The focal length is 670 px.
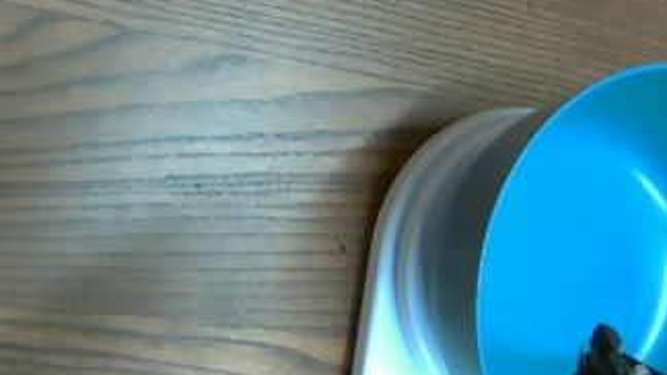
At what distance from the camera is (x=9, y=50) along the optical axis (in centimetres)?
25.5

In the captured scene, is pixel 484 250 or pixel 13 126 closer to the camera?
pixel 484 250

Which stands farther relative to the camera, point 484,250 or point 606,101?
point 606,101

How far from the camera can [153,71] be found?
277mm

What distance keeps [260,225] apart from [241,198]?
0.57 inches

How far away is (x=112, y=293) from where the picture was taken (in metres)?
0.270

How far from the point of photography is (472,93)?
0.336 meters

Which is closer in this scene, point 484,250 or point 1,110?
point 484,250

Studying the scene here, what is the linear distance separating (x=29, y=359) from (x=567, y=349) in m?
0.226

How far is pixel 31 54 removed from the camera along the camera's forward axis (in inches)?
10.16

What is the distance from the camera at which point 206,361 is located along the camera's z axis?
0.937 feet

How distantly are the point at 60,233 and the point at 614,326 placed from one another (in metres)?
0.241

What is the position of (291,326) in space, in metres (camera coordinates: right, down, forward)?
(-0.019, 0.061, 0.300)

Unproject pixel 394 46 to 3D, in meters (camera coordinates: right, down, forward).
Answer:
(0.028, -0.068, 0.320)

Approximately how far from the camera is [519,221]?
0.968ft

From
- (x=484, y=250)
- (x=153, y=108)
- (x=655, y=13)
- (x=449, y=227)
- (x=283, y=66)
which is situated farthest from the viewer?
(x=655, y=13)

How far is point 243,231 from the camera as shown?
0.957 ft

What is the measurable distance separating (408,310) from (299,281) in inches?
1.97

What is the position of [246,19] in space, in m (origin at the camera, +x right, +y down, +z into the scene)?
(-0.039, -0.075, 0.293)

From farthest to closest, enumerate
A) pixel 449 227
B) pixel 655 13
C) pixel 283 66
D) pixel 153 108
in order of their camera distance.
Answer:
pixel 655 13 → pixel 283 66 → pixel 153 108 → pixel 449 227

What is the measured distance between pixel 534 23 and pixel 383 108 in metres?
0.097

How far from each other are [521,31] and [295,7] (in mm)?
122

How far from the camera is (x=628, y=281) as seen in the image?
1.027ft
